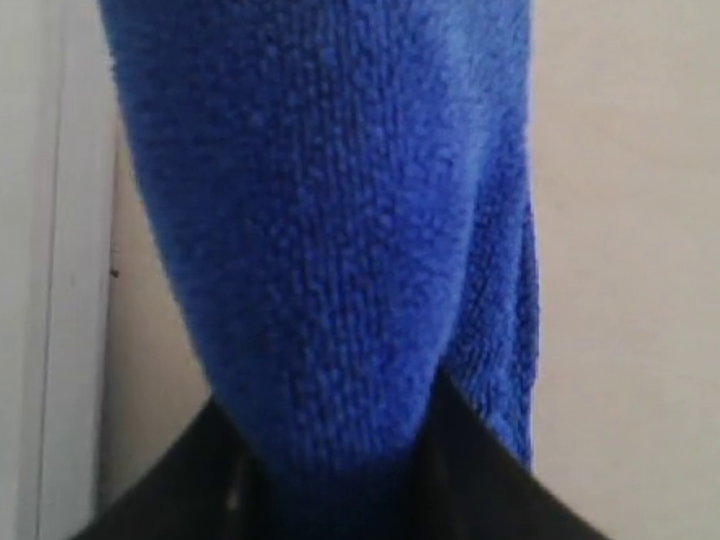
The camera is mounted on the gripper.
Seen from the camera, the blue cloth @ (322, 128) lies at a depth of 74 mm.
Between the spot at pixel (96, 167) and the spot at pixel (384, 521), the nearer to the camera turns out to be the spot at pixel (384, 521).
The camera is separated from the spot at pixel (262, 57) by 71 mm.
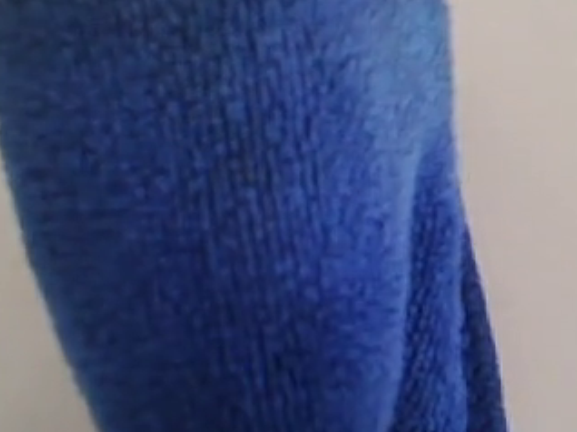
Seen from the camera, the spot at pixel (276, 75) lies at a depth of 76 mm.
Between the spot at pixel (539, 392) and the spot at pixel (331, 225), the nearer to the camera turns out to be the spot at pixel (331, 225).
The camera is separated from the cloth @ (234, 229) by 76 mm.
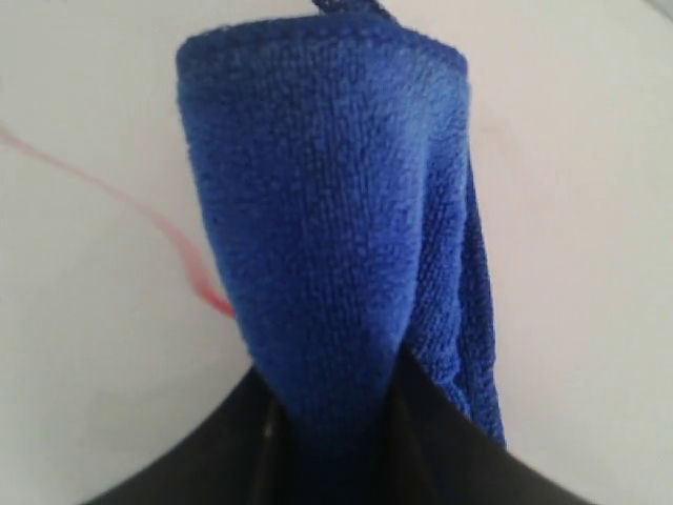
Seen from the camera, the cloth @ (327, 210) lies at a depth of 76 mm.
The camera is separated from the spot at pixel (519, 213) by 152 mm.
